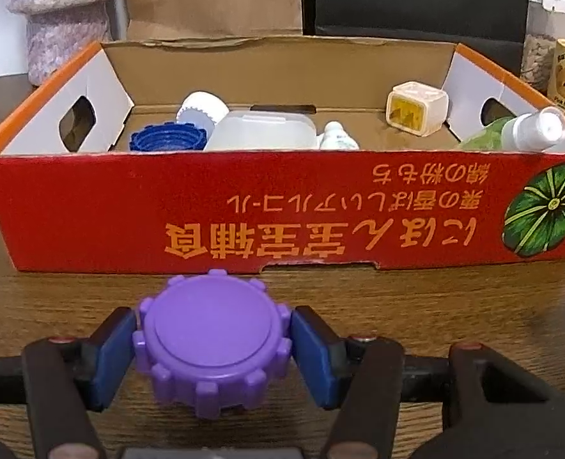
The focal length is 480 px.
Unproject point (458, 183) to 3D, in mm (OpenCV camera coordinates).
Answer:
(84, -20, 215)

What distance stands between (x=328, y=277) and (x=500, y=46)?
1.348ft

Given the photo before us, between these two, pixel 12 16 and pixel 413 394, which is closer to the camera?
pixel 413 394

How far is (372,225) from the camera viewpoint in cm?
22.5

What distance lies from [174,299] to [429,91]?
1.052ft

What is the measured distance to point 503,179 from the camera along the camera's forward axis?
0.215m

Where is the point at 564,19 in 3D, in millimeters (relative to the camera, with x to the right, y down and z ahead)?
(359, -246, 474)

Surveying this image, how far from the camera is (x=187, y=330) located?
14.3 cm

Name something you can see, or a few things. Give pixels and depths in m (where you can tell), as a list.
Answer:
- purple ridged cap (211, 338): 0.142 m
- green bottle (514, 133): 0.214 m
- red cardboard box (282, 214): 0.216 m
- blue cap (166, 140)
- clear white-capped bottle (249, 126)
- small yellow cube (417, 106): 0.376 m

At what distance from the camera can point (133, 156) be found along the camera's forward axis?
192 mm

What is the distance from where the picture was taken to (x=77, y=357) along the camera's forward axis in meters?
0.104

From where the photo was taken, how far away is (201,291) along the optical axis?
0.515 ft

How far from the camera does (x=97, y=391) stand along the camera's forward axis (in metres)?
0.098

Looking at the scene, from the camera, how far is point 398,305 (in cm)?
22.6

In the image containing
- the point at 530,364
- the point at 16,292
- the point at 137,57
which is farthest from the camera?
the point at 137,57

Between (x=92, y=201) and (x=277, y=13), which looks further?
(x=277, y=13)

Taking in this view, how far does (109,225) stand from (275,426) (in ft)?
0.387

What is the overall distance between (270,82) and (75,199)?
25.2cm
